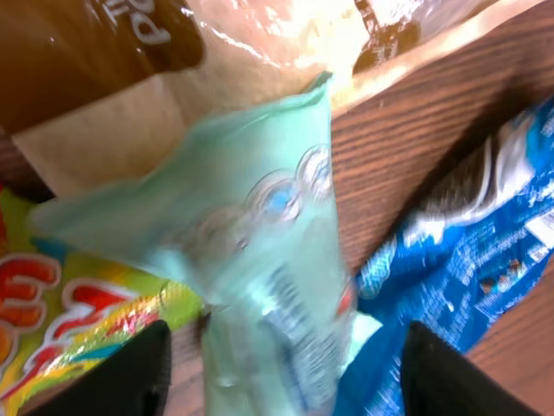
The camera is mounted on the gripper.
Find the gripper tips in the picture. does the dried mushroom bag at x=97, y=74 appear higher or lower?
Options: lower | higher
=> higher
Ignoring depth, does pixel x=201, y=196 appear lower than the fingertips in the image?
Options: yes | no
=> no
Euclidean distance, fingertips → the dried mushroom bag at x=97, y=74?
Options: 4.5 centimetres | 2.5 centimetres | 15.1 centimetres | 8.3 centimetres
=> 8.3 centimetres
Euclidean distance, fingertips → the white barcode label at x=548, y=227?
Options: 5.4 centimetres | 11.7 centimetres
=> 11.7 centimetres
